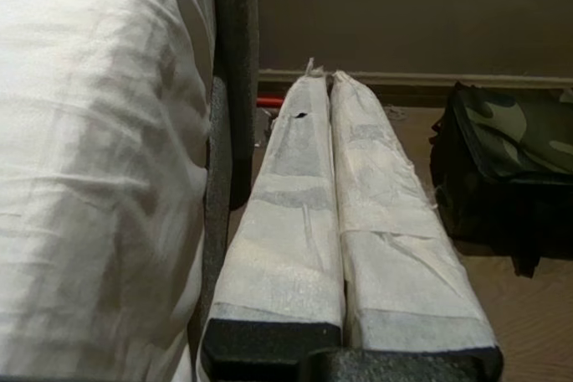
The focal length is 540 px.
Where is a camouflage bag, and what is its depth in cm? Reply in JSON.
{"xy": [563, 166], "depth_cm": 75.6}
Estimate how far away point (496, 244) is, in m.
0.843
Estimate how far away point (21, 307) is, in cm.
20.3
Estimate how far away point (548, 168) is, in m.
0.751
